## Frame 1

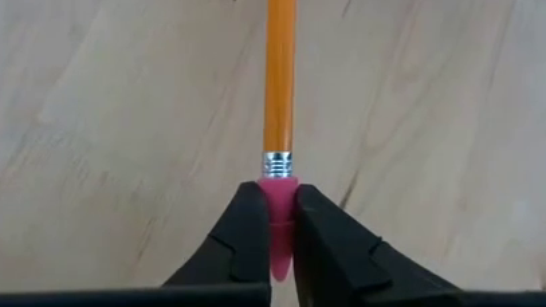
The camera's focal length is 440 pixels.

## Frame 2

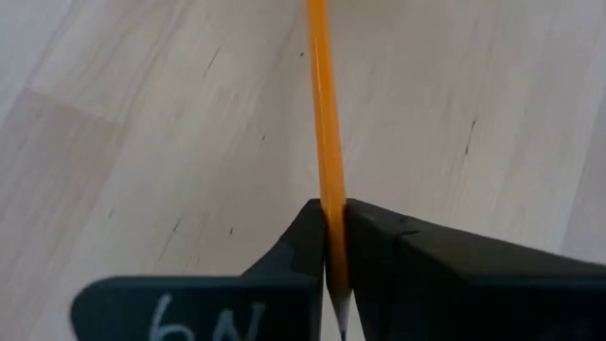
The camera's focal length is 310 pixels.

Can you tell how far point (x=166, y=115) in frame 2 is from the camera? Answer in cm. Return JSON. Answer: {"value_cm": 14.2}
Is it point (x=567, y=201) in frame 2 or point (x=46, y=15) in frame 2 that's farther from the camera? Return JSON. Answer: {"value": "point (x=567, y=201) in frame 2"}
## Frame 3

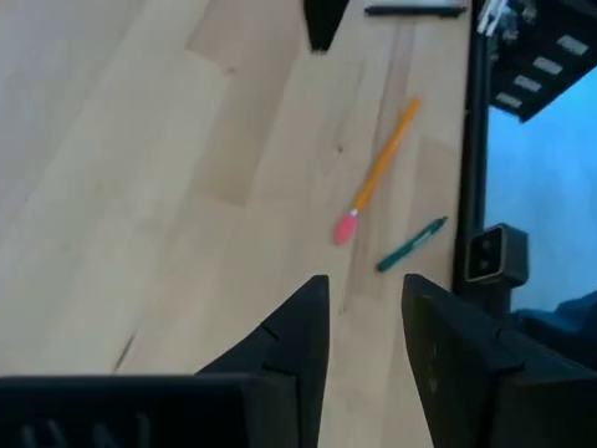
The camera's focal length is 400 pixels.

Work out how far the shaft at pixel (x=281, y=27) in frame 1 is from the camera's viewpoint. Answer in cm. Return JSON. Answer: {"value_cm": 10.0}
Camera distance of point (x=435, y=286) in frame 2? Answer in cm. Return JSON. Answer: {"value_cm": 4.7}
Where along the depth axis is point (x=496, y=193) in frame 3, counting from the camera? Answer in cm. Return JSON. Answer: {"value_cm": 144.3}
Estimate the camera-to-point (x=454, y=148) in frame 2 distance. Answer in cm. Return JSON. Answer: {"value_cm": 16.6}
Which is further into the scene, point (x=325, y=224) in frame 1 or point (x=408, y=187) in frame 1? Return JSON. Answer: {"value": "point (x=408, y=187) in frame 1"}
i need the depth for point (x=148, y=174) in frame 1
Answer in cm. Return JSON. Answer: {"value_cm": 12.8}
